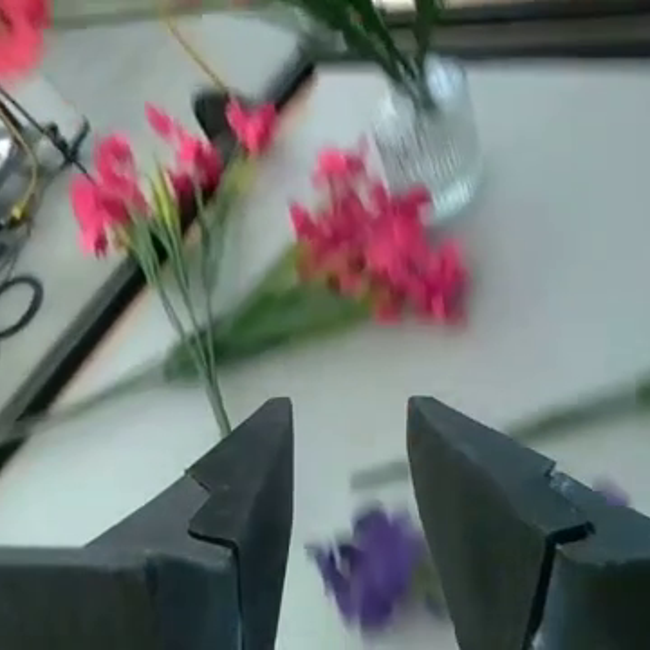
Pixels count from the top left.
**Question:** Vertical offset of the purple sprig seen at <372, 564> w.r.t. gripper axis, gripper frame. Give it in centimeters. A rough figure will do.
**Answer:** From the hand camera's perspective, the purple sprig seen at <372, 564> is offset from the gripper centerline by 12 cm down.

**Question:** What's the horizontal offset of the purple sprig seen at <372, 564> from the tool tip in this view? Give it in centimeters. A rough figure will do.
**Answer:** The sideways correction needed to align the end effector with the purple sprig seen at <372, 564> is 2 cm to the right.

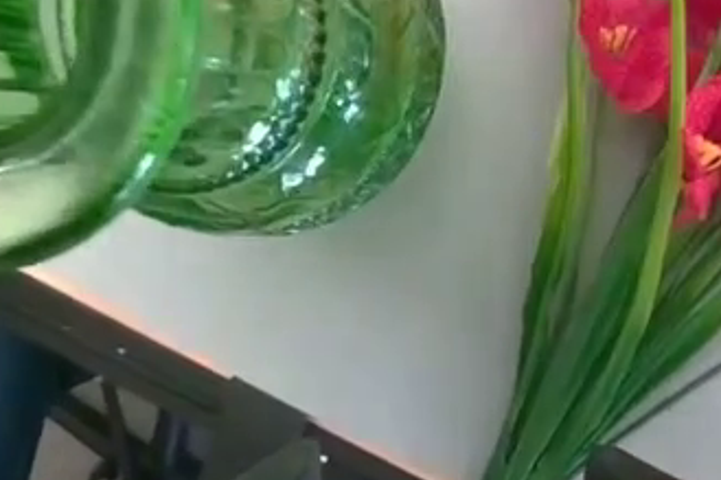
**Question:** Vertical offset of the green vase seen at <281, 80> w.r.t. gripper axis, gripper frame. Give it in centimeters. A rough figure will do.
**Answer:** From the hand camera's perspective, the green vase seen at <281, 80> is offset from the gripper centerline by 6 cm up.

